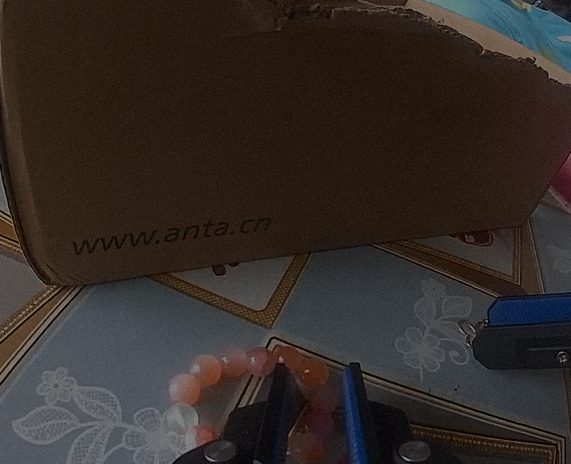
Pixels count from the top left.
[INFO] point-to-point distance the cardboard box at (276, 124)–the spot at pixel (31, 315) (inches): 4.4
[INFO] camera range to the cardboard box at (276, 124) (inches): 5.1
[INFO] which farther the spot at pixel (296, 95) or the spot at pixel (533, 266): spot at pixel (533, 266)
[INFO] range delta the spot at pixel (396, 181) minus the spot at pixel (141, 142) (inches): 2.2
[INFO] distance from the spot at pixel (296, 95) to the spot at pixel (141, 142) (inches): 2.0
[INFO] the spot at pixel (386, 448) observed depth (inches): 3.1
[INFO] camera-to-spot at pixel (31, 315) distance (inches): 5.0
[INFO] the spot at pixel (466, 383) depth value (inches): 5.6
